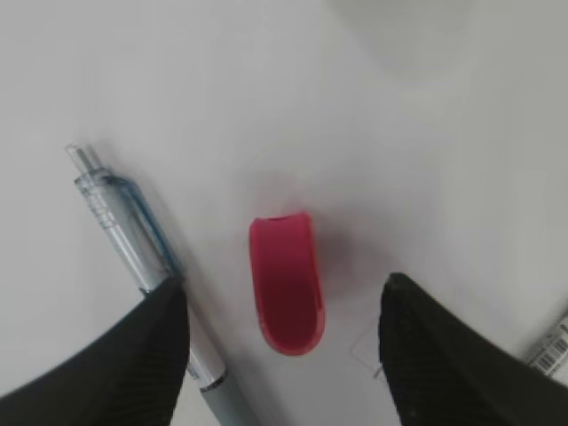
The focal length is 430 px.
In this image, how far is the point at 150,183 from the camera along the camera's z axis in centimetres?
15.4

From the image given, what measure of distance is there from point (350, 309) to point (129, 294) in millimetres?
80

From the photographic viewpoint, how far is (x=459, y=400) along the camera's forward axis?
0.239 ft

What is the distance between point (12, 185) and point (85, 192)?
3.3 cm

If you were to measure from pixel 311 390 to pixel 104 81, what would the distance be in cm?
13.2

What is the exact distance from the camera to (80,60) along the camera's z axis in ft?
0.489

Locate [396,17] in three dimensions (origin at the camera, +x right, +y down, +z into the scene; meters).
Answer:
(0.036, -0.058, 0.143)

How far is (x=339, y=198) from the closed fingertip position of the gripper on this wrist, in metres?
0.044

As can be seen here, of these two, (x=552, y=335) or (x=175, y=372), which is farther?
(x=552, y=335)

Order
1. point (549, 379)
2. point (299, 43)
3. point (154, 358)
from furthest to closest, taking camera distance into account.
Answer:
point (299, 43) > point (154, 358) > point (549, 379)

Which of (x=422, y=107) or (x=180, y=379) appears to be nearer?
(x=180, y=379)

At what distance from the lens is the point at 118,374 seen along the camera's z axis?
0.074 metres

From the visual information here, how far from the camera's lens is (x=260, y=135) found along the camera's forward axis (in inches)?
5.91

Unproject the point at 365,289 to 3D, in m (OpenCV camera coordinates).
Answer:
(0.028, 0.033, 0.156)

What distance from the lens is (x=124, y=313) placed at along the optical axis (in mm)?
160

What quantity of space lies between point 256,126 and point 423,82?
0.058 metres

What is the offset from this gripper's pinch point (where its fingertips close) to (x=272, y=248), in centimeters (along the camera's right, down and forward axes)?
(-0.3, -1.0, 0.7)

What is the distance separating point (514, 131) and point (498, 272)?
0.048 metres

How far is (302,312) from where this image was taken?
0.126m

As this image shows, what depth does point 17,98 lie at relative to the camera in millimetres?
152

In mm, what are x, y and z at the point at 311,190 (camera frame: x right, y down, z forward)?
(9, -2, 152)

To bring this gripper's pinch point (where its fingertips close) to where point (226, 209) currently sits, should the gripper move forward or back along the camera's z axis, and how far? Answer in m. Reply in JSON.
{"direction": "forward", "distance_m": 0.033}

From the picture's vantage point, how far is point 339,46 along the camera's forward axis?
145 millimetres

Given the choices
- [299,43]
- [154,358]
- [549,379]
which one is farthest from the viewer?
[299,43]

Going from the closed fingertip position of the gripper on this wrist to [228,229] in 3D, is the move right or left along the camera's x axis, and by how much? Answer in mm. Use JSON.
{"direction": "left", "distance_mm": 19}

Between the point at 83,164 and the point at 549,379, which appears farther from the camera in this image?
the point at 83,164

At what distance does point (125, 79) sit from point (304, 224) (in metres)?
0.079
